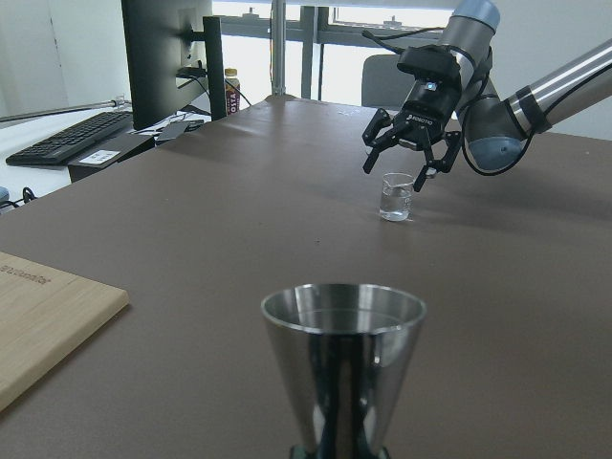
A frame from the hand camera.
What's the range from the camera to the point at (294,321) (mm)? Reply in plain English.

That's 158 millimetres.

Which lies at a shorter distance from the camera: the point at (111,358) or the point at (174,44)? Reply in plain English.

Pretty sure it's the point at (111,358).

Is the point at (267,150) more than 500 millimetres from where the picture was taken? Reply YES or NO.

YES.

